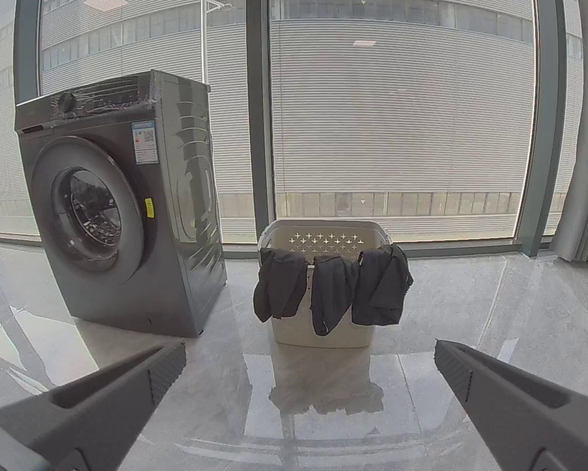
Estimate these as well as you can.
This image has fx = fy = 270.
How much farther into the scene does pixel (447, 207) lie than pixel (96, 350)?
50.9 centimeters.
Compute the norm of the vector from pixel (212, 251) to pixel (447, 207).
118.2 centimeters.
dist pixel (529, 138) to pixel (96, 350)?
221.1 centimeters.
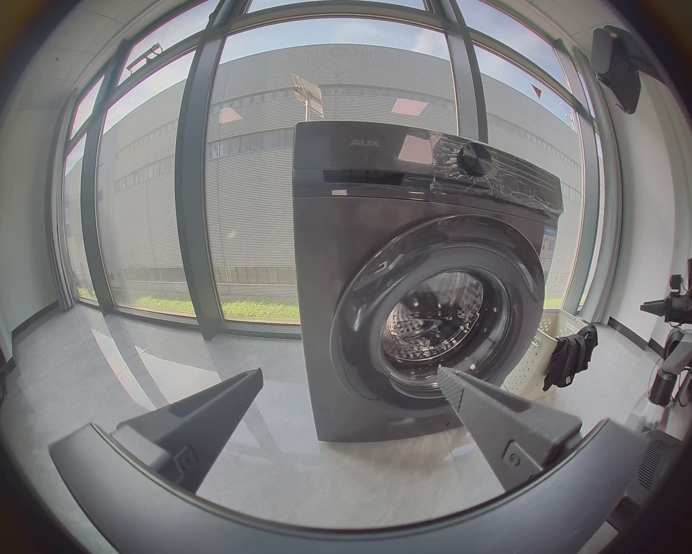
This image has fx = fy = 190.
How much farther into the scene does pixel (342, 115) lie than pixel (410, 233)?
48.3 centimeters.
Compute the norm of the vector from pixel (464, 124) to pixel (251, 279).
144.7 centimeters.
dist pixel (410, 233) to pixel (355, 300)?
12.9 centimeters.
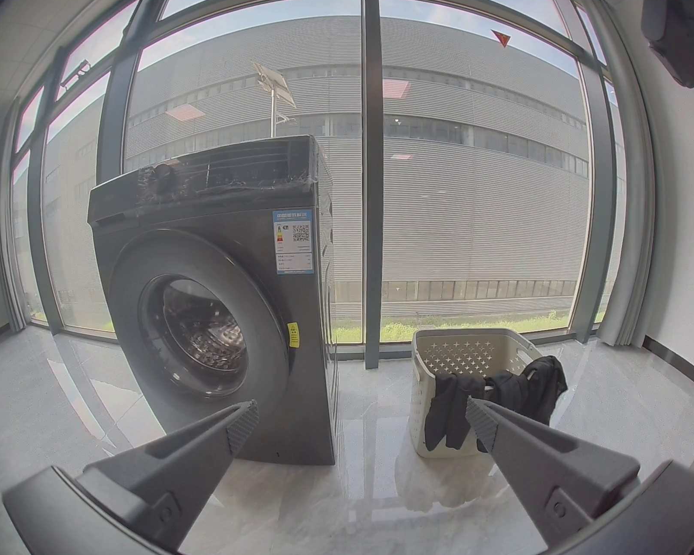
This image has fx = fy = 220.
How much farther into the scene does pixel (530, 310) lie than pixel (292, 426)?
63.2 centimeters.
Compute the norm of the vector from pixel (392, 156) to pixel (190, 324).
99.3 centimeters.
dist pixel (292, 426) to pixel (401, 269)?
81.4 centimeters.
